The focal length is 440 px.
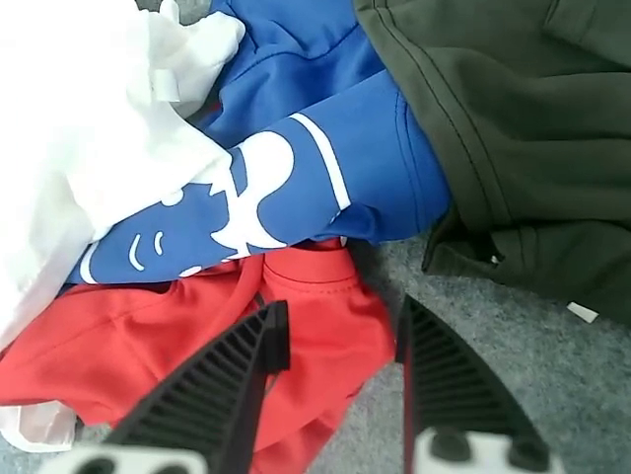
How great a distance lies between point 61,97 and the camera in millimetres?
199

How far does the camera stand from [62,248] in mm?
204

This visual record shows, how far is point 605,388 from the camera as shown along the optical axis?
0.22m

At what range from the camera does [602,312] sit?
210 millimetres

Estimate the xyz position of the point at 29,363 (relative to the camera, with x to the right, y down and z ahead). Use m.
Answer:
(-0.123, 0.054, 0.192)

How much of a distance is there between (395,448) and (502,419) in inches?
6.50

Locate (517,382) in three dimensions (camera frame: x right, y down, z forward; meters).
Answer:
(0.102, 0.072, 0.224)

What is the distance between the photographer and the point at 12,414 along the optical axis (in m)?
0.23

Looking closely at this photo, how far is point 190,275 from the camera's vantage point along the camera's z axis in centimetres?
21.0

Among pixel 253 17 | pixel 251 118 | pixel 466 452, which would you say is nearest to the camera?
pixel 466 452

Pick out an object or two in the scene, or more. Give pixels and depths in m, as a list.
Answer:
- red shirt (128, 335): 0.202 m
- white shirt (69, 128): 0.198 m

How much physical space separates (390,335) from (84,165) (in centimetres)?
16.0

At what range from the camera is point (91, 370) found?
7.65 inches

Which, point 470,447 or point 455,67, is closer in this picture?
point 470,447

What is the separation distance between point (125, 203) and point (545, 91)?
8.08 inches

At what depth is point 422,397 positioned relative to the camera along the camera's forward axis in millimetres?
89

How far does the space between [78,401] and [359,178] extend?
15.4 centimetres

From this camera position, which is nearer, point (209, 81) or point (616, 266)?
point (616, 266)
